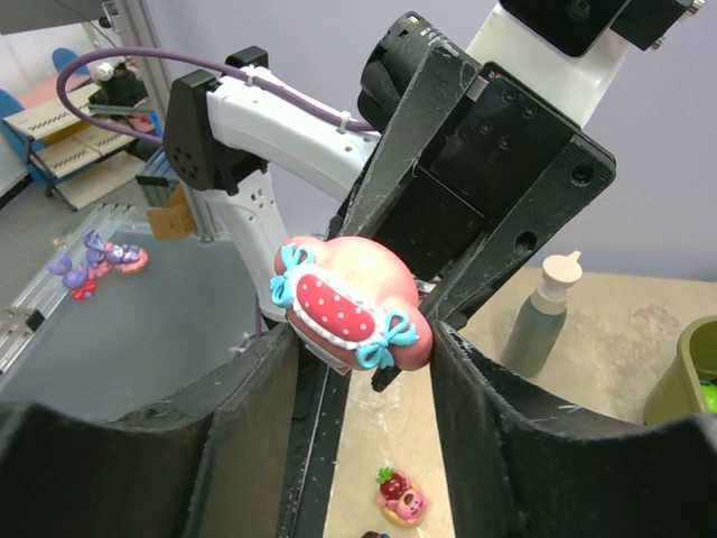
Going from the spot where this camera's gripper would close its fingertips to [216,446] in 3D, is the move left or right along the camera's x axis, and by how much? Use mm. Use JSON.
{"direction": "left", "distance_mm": 22}

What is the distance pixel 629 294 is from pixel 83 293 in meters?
0.98

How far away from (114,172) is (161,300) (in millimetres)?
2032

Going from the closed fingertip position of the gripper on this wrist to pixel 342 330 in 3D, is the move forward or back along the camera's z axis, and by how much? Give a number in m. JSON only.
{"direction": "back", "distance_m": 0.029}

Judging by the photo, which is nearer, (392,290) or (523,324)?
(392,290)

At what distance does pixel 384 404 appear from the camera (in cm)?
65.0

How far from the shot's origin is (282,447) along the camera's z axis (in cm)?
12.0

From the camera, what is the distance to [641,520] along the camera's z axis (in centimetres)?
3.9

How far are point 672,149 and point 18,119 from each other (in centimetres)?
260.2

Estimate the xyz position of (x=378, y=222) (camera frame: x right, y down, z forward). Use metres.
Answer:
(0.004, -0.022, 0.179)

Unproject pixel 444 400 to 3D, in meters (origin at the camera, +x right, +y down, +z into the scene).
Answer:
(0.021, 0.034, 0.119)

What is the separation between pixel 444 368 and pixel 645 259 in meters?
0.87

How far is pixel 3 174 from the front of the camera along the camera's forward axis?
7.432ft

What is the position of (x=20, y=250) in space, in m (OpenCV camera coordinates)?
(-1.640, -0.120, 2.059)

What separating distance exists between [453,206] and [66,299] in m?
0.83

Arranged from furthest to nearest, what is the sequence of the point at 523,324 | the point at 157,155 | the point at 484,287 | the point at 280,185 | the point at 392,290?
1. the point at 157,155
2. the point at 280,185
3. the point at 523,324
4. the point at 484,287
5. the point at 392,290

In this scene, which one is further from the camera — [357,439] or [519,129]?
[357,439]

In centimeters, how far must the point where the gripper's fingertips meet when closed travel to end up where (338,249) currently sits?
3.3

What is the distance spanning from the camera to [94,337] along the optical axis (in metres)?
0.73

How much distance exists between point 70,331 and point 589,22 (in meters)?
0.85

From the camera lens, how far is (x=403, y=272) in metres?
0.14

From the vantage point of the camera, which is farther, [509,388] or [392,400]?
[392,400]

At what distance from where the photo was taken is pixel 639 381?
665 mm

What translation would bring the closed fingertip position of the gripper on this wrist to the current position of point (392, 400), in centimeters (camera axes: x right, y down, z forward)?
(3.9, 16.7, 50.3)

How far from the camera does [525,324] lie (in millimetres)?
603

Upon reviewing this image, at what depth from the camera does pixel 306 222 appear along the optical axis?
0.87m

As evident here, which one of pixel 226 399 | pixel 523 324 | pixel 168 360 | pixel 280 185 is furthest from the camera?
pixel 280 185
